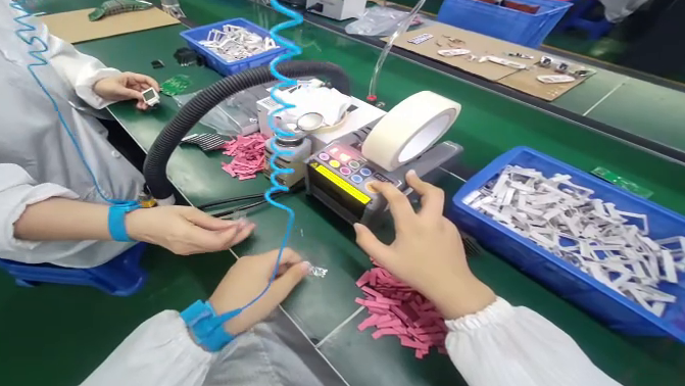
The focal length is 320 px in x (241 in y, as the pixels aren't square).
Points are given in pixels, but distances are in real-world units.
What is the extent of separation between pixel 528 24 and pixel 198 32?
1.779 m

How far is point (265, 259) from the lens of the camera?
1.137 feet

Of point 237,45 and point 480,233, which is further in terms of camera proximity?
point 237,45

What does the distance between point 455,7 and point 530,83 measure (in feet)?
4.439

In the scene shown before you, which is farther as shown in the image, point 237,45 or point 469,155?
point 237,45

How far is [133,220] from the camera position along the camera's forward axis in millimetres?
355

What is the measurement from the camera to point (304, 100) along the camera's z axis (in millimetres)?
416

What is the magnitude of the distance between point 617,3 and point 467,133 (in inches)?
141.28

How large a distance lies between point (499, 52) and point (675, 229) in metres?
0.705

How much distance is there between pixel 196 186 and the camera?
0.481 m

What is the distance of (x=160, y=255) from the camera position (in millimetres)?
1060

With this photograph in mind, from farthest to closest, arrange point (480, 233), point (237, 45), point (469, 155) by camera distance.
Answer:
point (237, 45) → point (469, 155) → point (480, 233)

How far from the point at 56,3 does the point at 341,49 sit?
1053 millimetres

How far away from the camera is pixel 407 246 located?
32.4 centimetres

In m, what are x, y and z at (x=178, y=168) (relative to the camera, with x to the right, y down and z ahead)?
(-0.270, -0.051, 0.495)

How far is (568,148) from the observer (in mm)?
643

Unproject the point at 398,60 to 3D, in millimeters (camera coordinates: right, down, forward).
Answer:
(147, -452, 776)

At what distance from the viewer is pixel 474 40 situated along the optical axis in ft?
3.002

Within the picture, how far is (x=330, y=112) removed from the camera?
0.402m

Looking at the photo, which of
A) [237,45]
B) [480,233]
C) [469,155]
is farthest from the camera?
[237,45]

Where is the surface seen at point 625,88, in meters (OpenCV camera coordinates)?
(0.713, -0.358, 0.853)

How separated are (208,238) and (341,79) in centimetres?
32.7
